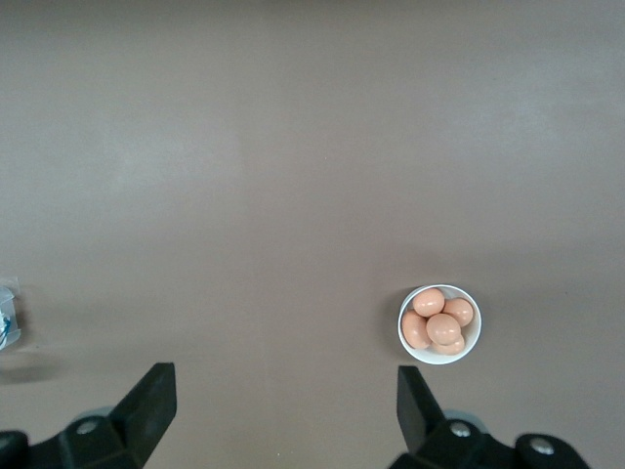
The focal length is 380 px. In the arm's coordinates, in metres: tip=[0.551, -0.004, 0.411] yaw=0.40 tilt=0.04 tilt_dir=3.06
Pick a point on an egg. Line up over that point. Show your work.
Egg: pixel (413, 324)
Spot straight below the gripper: (314, 248)
Error right in the image ≈ 0.142 m
Error up in the image ≈ -0.106 m
Image right, in the arm's axes = (cos(yaw), sin(yaw)) = (cos(0.40), sin(0.40)) = (0.921, 0.389)
Image up, in the arm's axes = (-sin(yaw), cos(yaw)) = (-0.389, 0.921)
Move = error right * image right + error up * image up = 0.142 * (0.921, 0.389) + (-0.106) * (-0.389, 0.921) = (0.172, -0.042) m
Target = tip + move = (0.551, -0.004) + (0.172, -0.042) = (0.723, -0.046) m
Length of the move = sqrt(0.172^2 + (-0.042)^2) = 0.177 m
Lined up before the move (within 0.02 m)? 0.177 >= 0.02, so no
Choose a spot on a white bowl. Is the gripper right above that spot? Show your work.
White bowl: pixel (428, 356)
Spot straight below the gripper: (314, 248)
Error right in the image ≈ 0.163 m
Error up in the image ≈ -0.151 m
Image right, in the arm's axes = (cos(yaw), sin(yaw)) = (cos(0.40), sin(0.40)) = (0.921, 0.389)
Image up, in the arm's axes = (-sin(yaw), cos(yaw)) = (-0.389, 0.921)
Move = error right * image right + error up * image up = 0.163 * (0.921, 0.389) + (-0.151) * (-0.389, 0.921) = (0.209, -0.076) m
Target = tip + move = (0.551, -0.004) + (0.209, -0.076) = (0.760, -0.080) m
Length of the move = sqrt(0.209^2 + (-0.076)^2) = 0.222 m
Lined up (within 0.02 m)? 0.222 >= 0.02, so no
